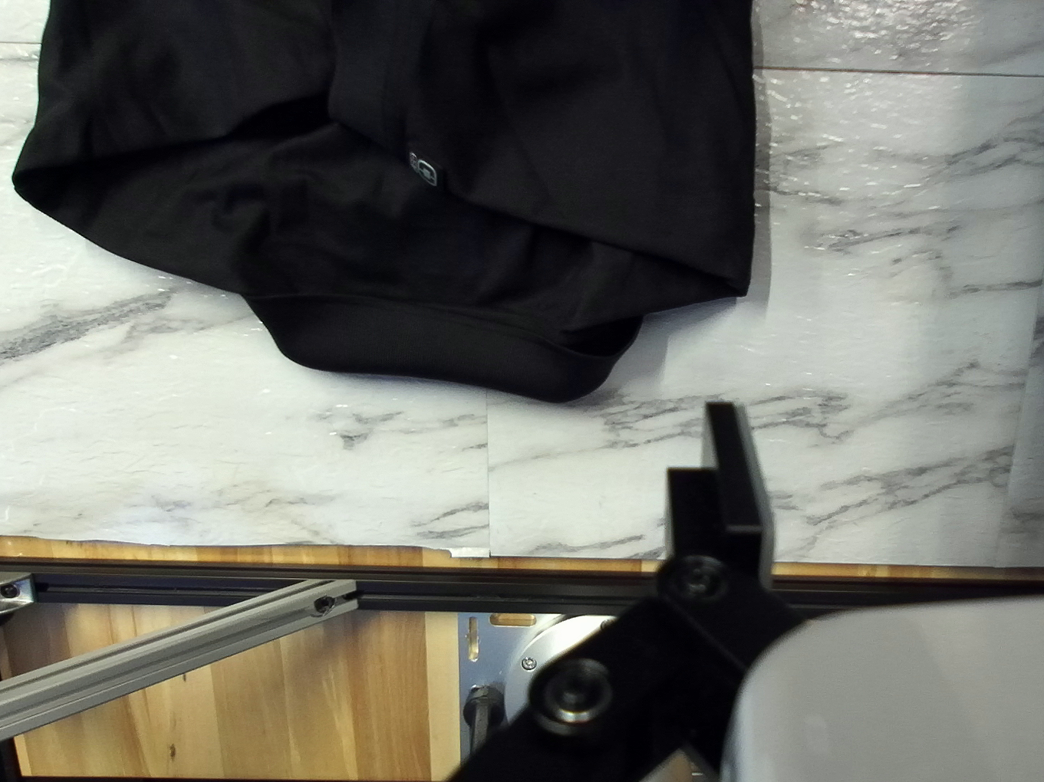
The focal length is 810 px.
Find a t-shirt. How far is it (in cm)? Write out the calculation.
Location: (528, 169)
Edges: (27, 201), (754, 201)
Apparent span = 754 - 27 = 727 px
Physical span: about 36.1 cm
Distance from the camera = focal length * physical span / apparent span = 810 * 36.1 / 727 = 40.2 cm
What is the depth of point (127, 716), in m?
0.517
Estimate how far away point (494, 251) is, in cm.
42.2
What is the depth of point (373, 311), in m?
0.418
